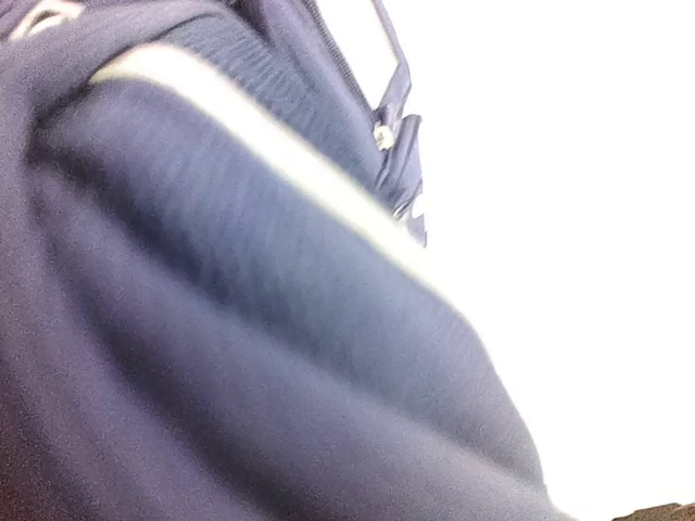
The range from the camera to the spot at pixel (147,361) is 6 cm.
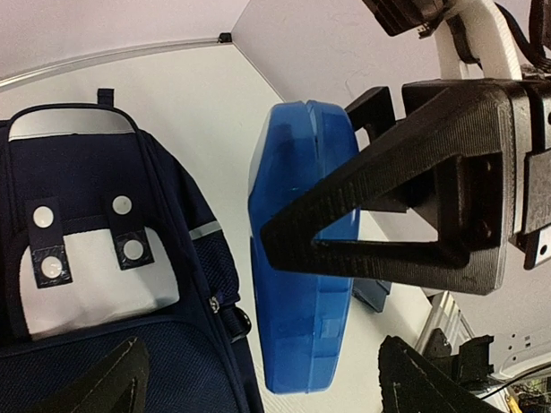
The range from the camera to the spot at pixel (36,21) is 27 cm.
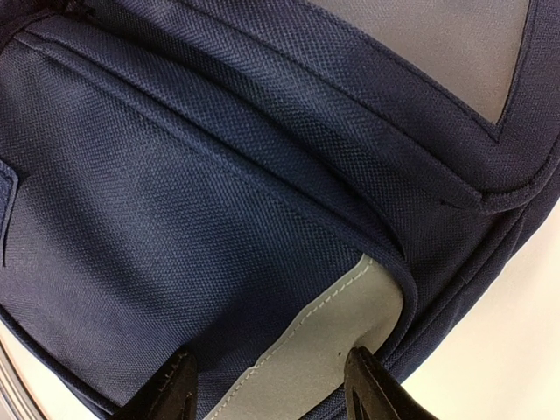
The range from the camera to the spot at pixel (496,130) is 8 cm.
